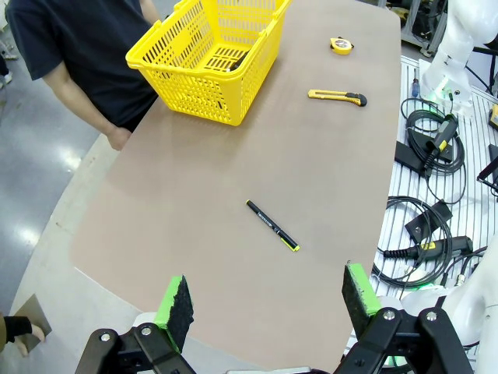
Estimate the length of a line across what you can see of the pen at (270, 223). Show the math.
Physical span ≈ 13.2 cm
Endpoints: (248, 200), (297, 250)
Span in the image = sqrt((297 - 248)^2 + (250 - 200)^2) = 70 px
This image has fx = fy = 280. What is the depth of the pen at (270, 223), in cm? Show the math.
Distance = focal length * physical span / span in the image = 280 * 13.2 / 70 = 52.8 cm
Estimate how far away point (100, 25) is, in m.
0.570
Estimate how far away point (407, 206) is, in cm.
66.0
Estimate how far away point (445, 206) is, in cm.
63.0
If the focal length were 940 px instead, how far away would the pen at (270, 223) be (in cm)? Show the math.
Distance = focal length * physical span / span in the image = 940 * 13.2 / 70 = 177.3 cm
